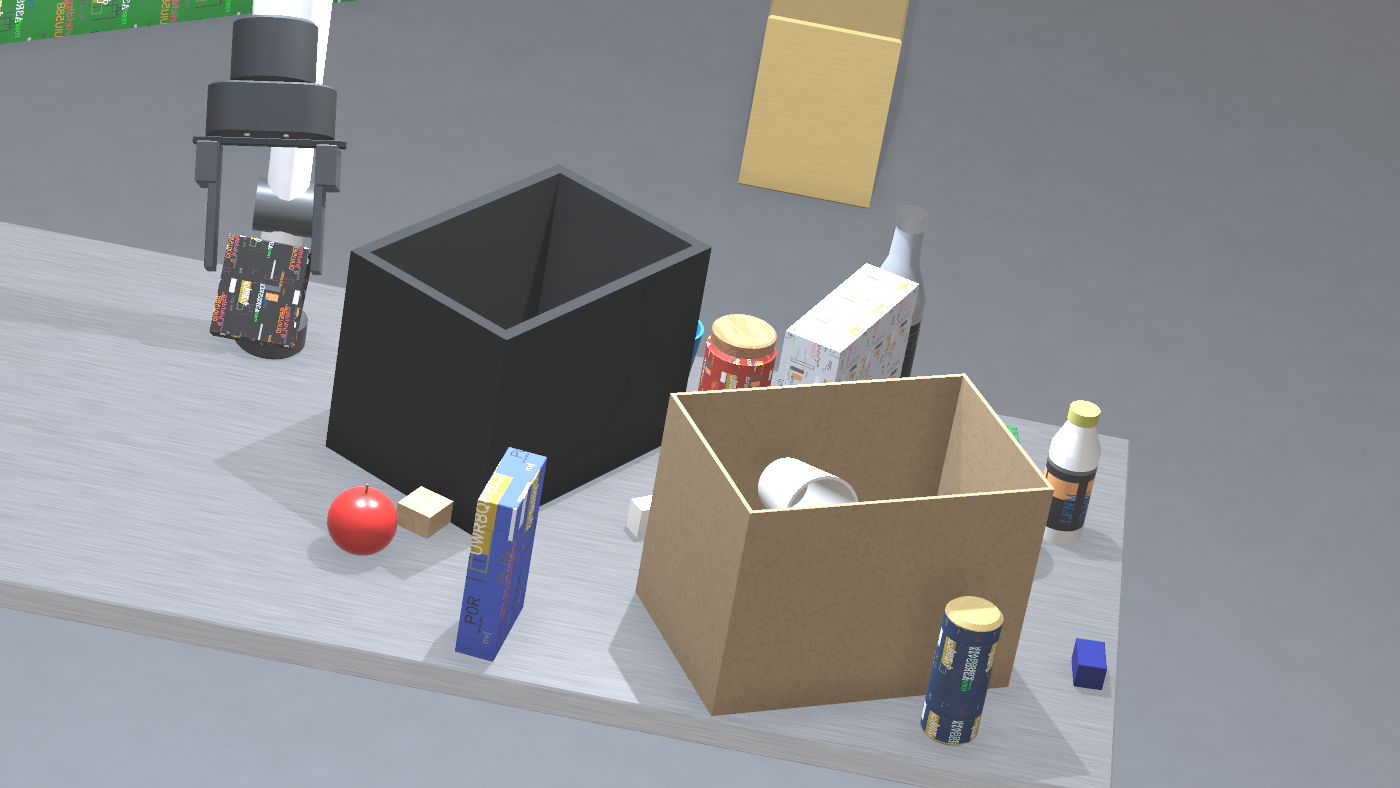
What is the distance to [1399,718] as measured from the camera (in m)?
5.588

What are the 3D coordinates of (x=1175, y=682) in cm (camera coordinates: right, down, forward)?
(62.5, 37.9, 557.8)

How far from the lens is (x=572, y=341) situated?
4.005 metres

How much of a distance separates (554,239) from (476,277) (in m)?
0.109

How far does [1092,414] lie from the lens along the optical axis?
412.2cm

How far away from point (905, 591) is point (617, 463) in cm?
43.8

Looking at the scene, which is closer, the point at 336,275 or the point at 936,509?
the point at 936,509

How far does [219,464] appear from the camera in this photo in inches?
160.14

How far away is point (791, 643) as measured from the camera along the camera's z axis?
12.548ft

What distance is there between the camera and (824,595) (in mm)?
3808

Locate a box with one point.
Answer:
(261, 292)

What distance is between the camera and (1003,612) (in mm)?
3898

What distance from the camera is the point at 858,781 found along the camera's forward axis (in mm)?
5278

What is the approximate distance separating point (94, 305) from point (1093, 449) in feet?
3.332

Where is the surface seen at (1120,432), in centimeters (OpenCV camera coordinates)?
(60.5, 5.5, 611.2)

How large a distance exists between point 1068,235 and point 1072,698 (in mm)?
2717

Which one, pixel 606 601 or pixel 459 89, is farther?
pixel 459 89

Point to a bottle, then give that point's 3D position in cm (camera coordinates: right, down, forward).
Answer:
(1072, 472), at (36.3, 7.7, 413.8)

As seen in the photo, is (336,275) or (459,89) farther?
(459,89)
